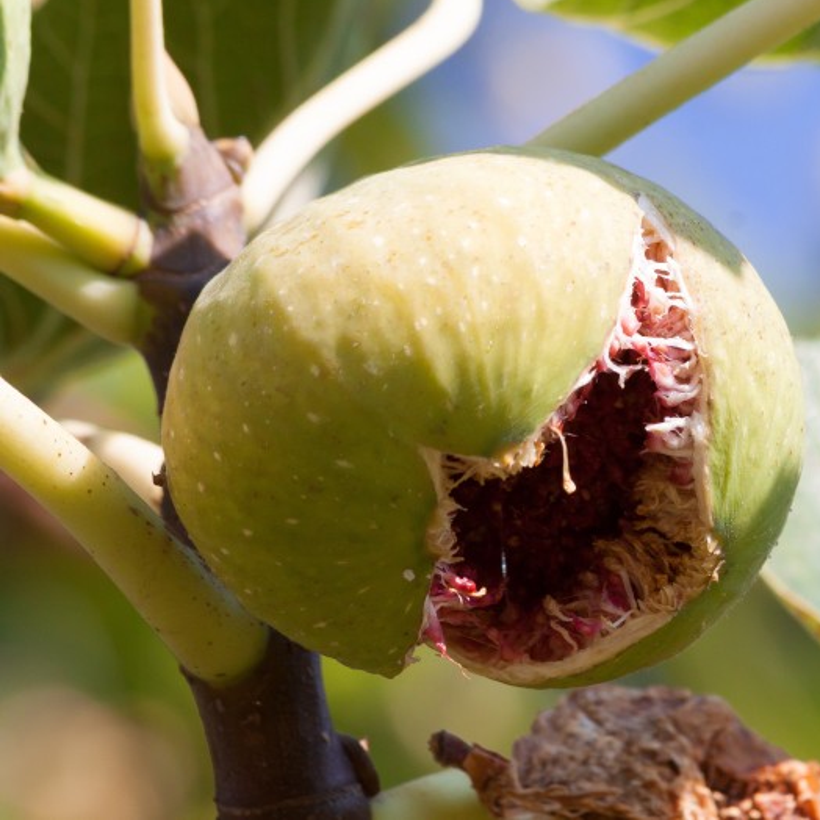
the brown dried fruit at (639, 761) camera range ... 18.7 centimeters
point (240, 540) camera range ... 16.0 centimeters
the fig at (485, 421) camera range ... 16.0 centimeters
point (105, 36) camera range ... 23.0 centimeters
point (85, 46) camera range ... 23.0 centimeters
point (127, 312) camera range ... 18.5 centimeters
